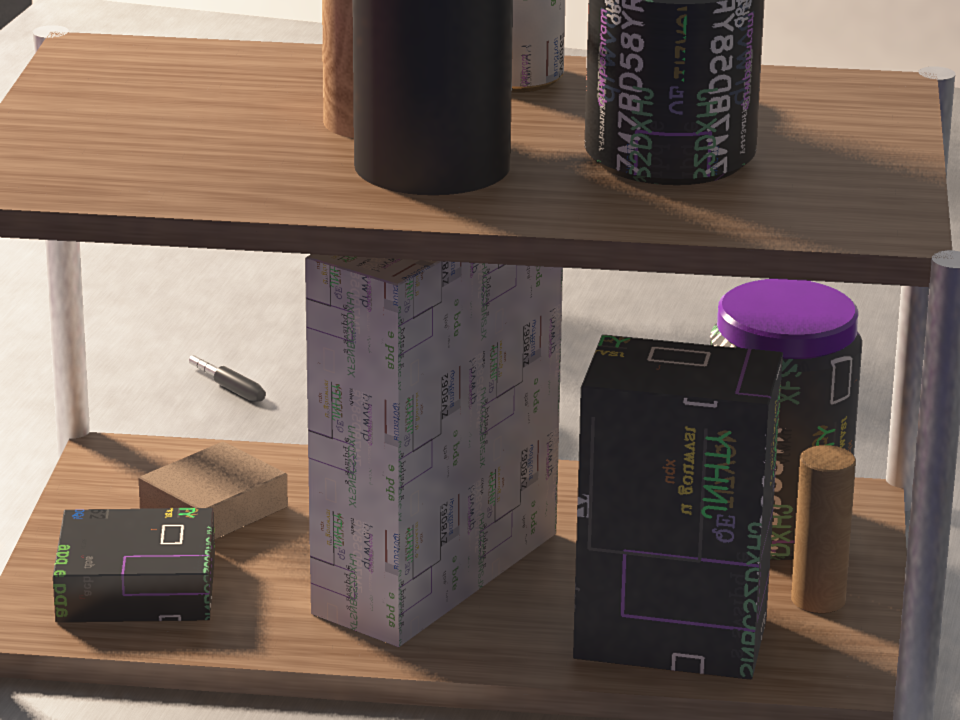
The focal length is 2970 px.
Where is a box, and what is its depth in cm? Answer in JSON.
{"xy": [218, 487], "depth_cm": 168.9}
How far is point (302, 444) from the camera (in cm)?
178.7
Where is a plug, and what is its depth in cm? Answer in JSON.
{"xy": [231, 380], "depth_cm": 187.6}
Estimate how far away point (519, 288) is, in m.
1.585
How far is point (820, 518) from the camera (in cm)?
158.9
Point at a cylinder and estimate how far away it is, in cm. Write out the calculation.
Location: (823, 528)
Edge pixels: (818, 612), (829, 446)
Apparent size = √((829 − 818)² + (612 − 446)²) = 166 px
Real size ≈ 9.3 cm
Distance from the camera = focal length × real size ÷ apparent size = 2970 × 9.3 ÷ 166 = 166.4 cm
